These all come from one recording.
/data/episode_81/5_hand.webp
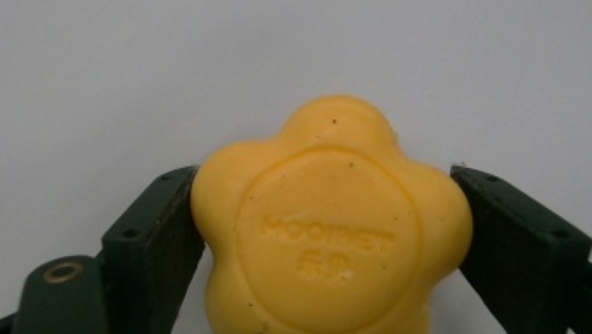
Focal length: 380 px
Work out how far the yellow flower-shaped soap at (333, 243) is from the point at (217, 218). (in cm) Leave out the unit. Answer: 2.3
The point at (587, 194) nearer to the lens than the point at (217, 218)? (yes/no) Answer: no
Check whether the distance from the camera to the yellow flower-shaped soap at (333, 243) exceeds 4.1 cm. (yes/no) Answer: yes
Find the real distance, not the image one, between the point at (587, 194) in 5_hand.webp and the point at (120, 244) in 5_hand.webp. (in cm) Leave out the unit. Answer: 14.5
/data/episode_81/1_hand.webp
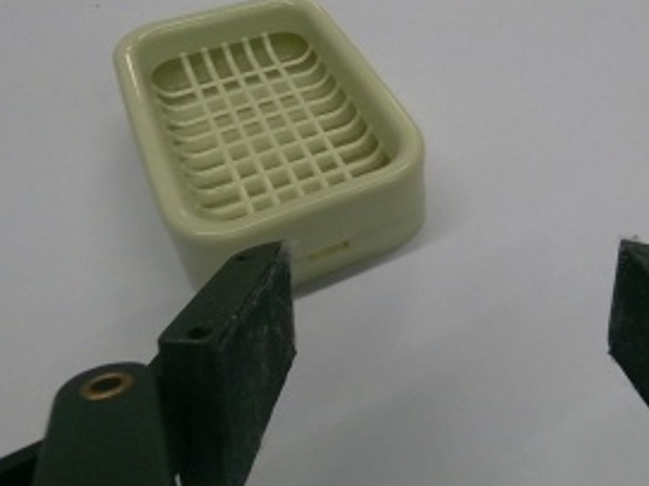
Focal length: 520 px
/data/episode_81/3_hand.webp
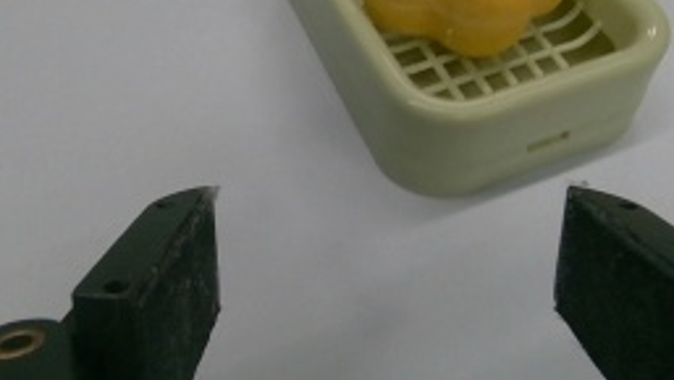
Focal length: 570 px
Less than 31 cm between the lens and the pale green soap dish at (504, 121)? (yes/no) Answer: yes
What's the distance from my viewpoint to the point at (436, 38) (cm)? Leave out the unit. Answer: 16.7
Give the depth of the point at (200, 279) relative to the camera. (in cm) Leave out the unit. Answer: 9.2
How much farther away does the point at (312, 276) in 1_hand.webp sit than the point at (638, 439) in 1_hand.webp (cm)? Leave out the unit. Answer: 4.1
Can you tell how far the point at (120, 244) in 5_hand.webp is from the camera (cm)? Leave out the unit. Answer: 6.4
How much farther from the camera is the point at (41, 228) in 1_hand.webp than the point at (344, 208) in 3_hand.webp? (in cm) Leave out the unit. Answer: 3.6
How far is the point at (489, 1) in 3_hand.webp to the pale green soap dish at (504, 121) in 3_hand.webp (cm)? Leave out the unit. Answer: 3.2
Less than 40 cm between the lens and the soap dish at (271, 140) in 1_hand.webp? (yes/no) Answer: yes
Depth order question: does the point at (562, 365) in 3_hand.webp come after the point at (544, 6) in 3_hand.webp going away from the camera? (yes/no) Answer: no
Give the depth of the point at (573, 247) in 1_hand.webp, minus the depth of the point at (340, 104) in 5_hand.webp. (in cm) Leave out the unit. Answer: 9.5
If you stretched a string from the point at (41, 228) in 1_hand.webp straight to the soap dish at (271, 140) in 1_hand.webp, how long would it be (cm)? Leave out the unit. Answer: 8.8
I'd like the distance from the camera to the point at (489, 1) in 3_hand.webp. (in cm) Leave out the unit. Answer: 15.0
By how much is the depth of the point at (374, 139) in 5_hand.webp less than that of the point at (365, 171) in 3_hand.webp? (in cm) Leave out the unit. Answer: 9.7
